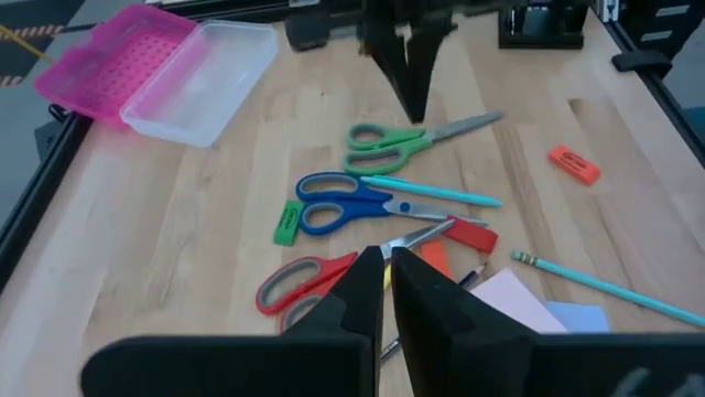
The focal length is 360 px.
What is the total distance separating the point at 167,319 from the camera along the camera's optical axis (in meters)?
0.331

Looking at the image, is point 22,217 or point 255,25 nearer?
point 22,217

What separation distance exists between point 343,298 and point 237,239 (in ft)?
1.052

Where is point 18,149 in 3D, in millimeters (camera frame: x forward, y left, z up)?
(1806, 1725, 268)

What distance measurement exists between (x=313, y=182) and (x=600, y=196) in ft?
0.945

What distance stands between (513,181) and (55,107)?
1.113 m

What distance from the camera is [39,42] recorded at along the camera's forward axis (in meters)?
2.374

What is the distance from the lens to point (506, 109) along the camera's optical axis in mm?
419

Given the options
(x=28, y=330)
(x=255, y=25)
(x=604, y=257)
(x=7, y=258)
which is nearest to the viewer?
(x=604, y=257)

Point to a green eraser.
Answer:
(288,224)

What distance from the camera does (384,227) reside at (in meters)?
0.354

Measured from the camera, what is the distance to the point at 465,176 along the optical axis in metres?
0.375

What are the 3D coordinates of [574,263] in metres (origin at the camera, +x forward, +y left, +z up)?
(0.311, -0.193, -0.054)

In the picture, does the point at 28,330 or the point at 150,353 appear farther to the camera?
the point at 28,330

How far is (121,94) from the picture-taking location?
500mm

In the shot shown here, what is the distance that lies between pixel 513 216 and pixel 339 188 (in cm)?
17.8

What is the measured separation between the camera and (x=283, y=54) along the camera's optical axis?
53.2cm

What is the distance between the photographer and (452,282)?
0.261ft
